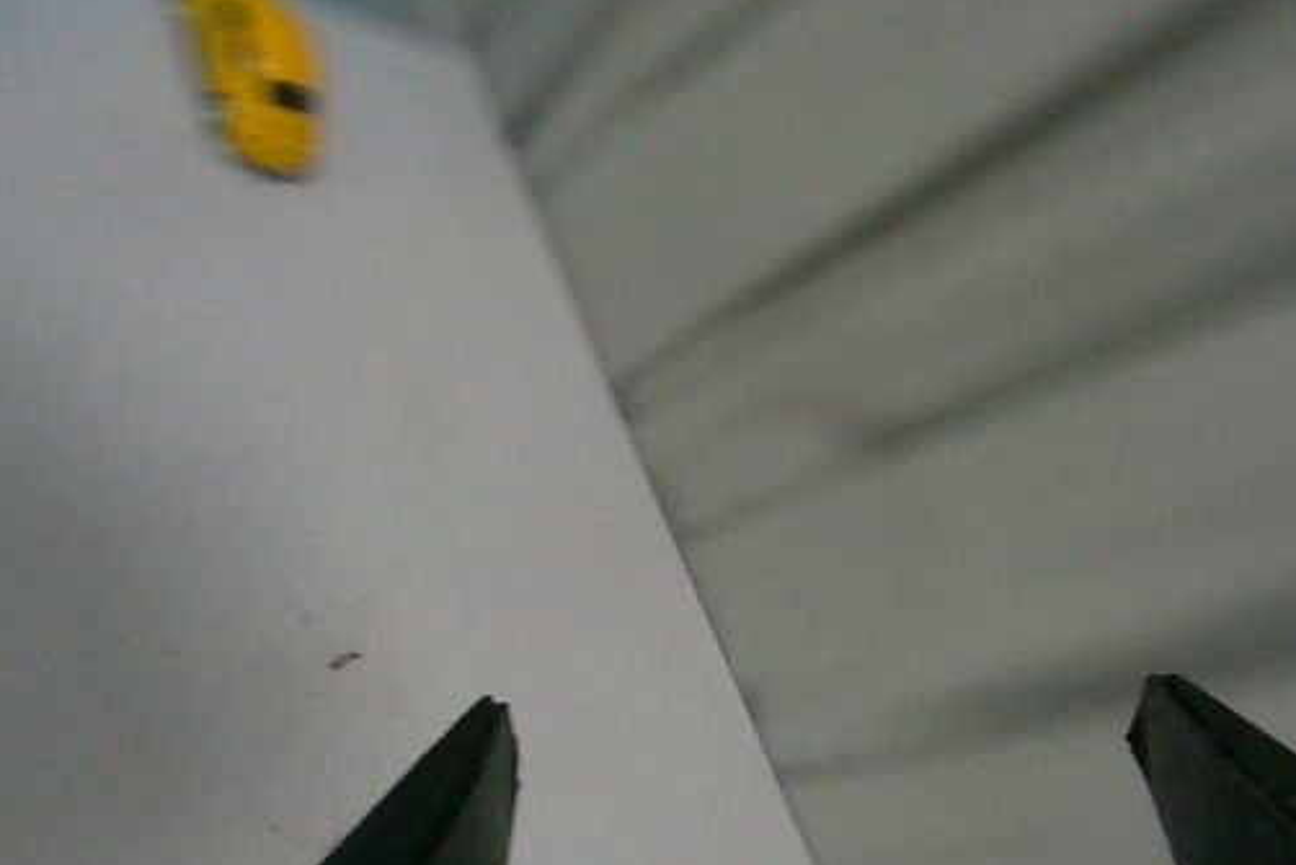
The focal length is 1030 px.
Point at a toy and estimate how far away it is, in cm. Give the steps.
Position in the image: (254, 63)
Edge pixels: (202, 79), (314, 41)
Size in pixels = √((314 - 202)² + (79 - 41)²) = 118 px
Real size ≈ 4.6 cm
Depth = focal length × real size / size in pixels = 1030 × 4.6 / 118 = 40.2 cm
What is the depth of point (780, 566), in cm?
51.2
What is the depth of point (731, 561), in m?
0.531
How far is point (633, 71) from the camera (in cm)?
50.6
